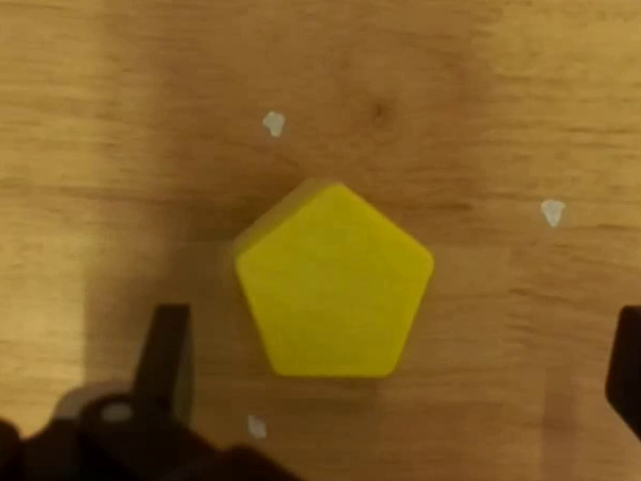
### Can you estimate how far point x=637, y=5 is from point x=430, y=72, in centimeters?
around 5 cm

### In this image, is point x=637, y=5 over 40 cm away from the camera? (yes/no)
no

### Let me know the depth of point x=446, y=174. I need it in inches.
around 8 in

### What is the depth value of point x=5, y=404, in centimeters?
around 19 cm

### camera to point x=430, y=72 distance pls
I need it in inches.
around 8 in

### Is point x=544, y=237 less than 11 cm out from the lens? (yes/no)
no

